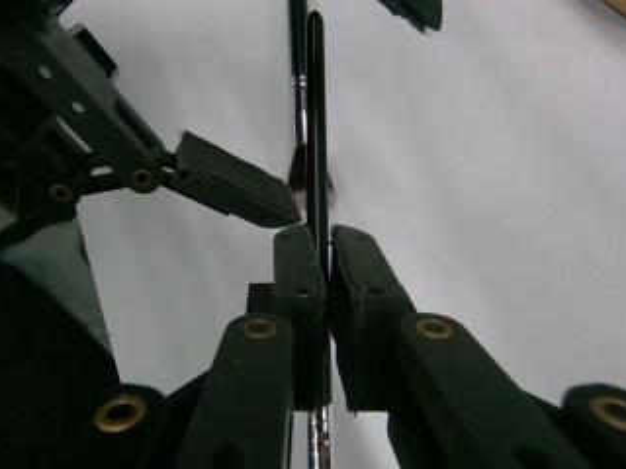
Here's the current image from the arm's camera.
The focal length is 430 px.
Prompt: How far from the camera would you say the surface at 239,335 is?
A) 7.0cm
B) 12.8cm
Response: A) 7.0cm

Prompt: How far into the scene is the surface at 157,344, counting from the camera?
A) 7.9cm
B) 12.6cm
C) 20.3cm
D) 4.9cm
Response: C) 20.3cm

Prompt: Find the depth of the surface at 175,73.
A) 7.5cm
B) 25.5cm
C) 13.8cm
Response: B) 25.5cm

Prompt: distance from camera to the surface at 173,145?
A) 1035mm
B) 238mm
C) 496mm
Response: B) 238mm

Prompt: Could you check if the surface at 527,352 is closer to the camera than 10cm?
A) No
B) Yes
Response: A) No

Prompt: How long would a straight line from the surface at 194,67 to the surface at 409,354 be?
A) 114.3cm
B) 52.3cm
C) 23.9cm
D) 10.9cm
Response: C) 23.9cm

